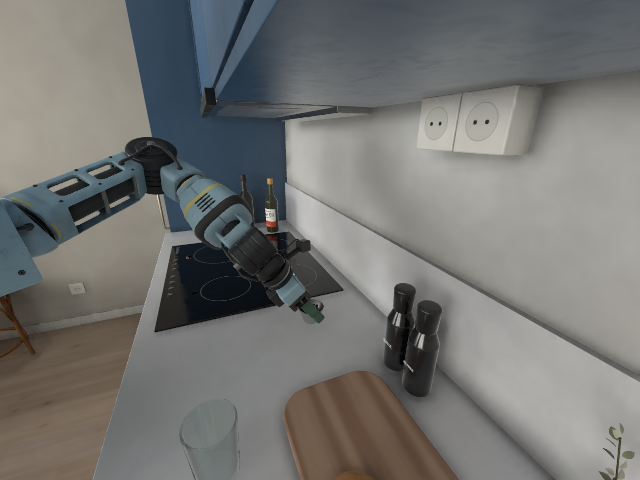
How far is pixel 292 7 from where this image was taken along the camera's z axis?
14.4 cm

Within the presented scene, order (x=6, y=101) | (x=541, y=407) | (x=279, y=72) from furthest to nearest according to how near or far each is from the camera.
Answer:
(x=6, y=101) → (x=541, y=407) → (x=279, y=72)

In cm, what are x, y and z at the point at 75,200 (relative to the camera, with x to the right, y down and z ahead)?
(-39.6, -6.4, 45.1)

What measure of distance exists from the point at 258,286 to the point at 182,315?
22.7cm

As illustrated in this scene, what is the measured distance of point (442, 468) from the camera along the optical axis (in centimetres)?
39.3

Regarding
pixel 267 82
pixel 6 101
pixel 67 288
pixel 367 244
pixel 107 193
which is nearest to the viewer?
pixel 267 82

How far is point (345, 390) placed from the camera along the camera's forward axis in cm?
51.1

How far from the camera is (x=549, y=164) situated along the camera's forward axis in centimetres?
36.4

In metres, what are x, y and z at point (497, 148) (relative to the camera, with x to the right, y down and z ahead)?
(0.237, -0.122, 0.372)

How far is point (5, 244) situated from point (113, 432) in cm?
33.2

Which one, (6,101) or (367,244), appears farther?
(6,101)

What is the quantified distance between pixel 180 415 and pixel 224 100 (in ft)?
1.972

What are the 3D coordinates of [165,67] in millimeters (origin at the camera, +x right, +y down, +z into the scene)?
(-636, -710, 1144)

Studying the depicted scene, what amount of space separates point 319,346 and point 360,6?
618 millimetres

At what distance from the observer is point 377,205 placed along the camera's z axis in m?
0.742

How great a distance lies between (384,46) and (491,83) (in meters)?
0.233

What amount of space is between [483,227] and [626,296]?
0.615 feet

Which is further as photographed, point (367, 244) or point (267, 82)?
point (367, 244)

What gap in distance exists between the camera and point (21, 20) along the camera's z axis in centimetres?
149.3

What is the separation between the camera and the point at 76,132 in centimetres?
173.0

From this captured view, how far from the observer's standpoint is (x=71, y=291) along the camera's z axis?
199.8 centimetres

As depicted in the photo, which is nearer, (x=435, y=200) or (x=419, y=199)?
(x=435, y=200)

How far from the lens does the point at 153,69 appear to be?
1.131m
